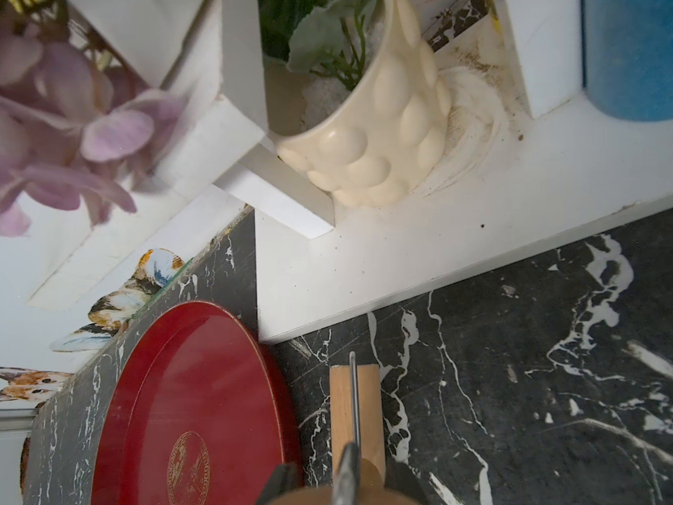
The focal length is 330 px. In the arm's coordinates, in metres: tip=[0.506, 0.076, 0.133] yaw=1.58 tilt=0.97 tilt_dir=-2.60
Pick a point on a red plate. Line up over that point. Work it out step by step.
Red plate: at (190, 399)
Where the gripper would land: (344, 479)
Gap right in the picture ≈ -0.276 m
Gap up in the picture ≈ 0.025 m
Picture right, in the arm's axes = (cos(yaw), sin(yaw)) = (cos(1.58), sin(1.58)) = (-0.009, 1.000)
Picture up, in the arm's axes = (-sin(yaw), cos(yaw)) = (-1.000, -0.009)
Move = gap right × picture right + gap up × picture up = -0.276 × (-0.009, 1.000) + 0.025 × (-1.000, -0.009) = (-0.023, -0.276) m
Goal = tip + move = (0.506, 0.076) + (-0.023, -0.276) = (0.483, -0.200) m
Length of the move = √((-0.023)² + (-0.276)²) = 0.277 m
Lined up before moving (within 0.02 m)? 0.277 ≥ 0.02, so no
